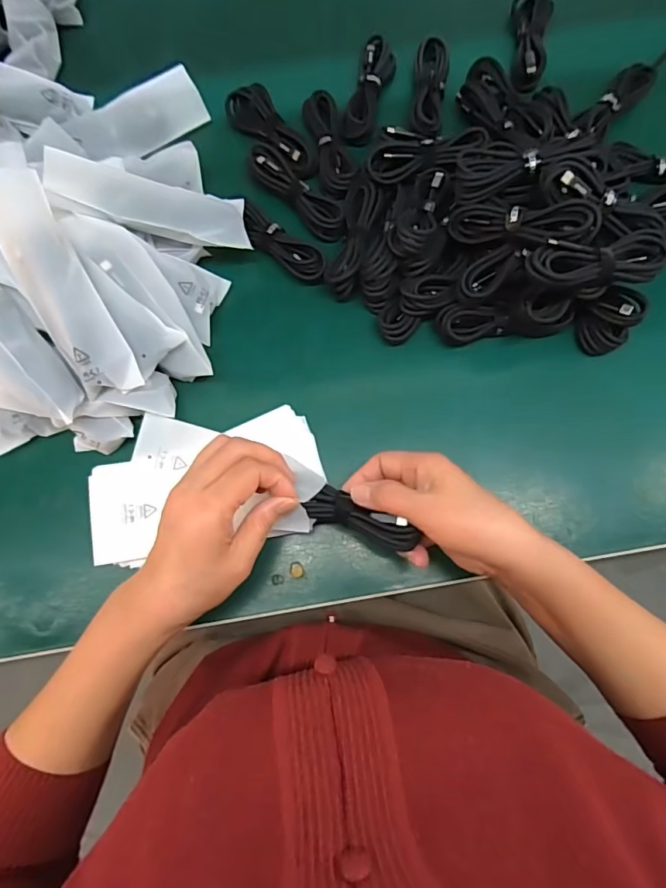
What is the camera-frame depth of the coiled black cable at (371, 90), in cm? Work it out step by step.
Opposite edges: (383, 38), (350, 145)
Physical span parallel to the image plane ≈ 10.8 cm
Span in pixels = √((383 − 350)² + (145 − 38)²) = 112 px
Focal length ≈ 480 px
Depth = focal length × physical span / span in pixels = 480 × 10.8 / 112 = 46.3 cm
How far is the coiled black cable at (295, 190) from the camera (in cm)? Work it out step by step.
Opposite edges: (251, 148), (343, 234)
Physical span parallel to the image plane ≈ 11.5 cm
Span in pixels = √((343 − 251)² + (234 − 148)²) = 126 px
Depth = focal length × physical span / span in pixels = 480 × 11.5 / 126 = 43.8 cm
